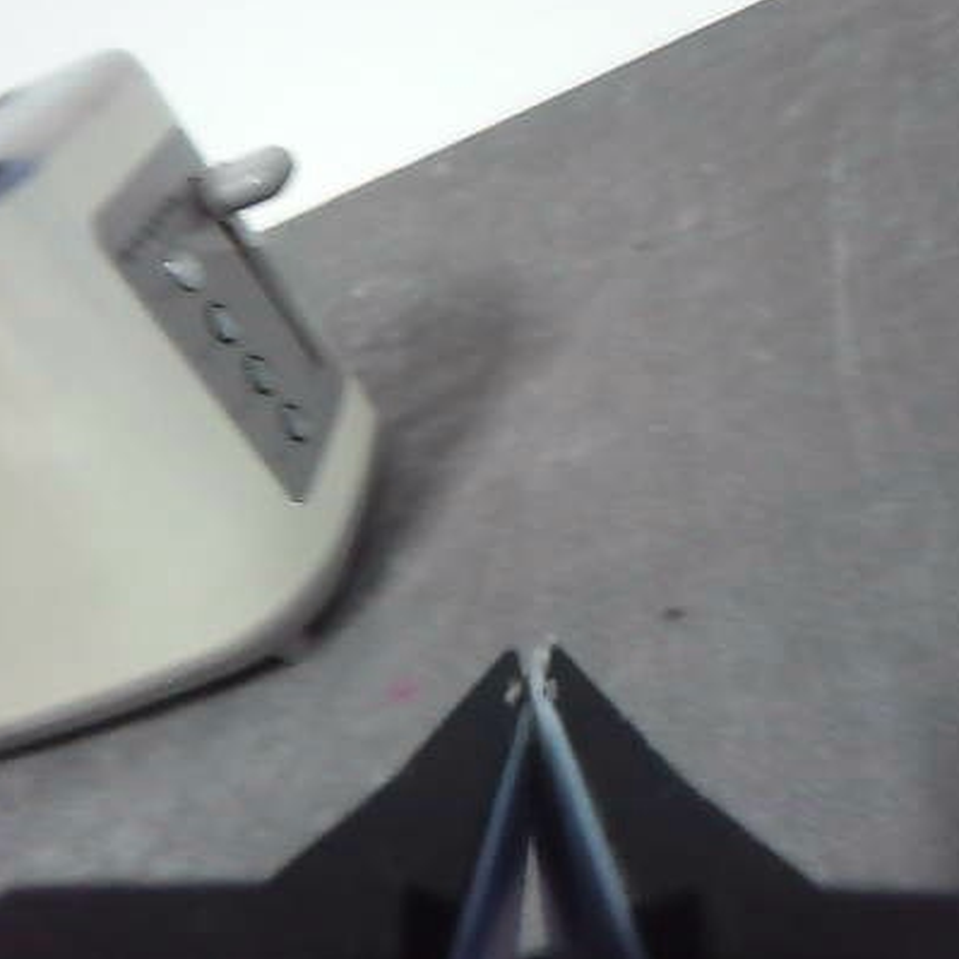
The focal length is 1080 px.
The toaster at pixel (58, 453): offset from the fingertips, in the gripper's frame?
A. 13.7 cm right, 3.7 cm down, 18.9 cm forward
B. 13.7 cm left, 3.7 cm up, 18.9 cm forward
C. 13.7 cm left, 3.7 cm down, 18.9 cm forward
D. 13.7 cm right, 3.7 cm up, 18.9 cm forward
C. 13.7 cm left, 3.7 cm down, 18.9 cm forward
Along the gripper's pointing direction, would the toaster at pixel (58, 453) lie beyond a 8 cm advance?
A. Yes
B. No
A. Yes
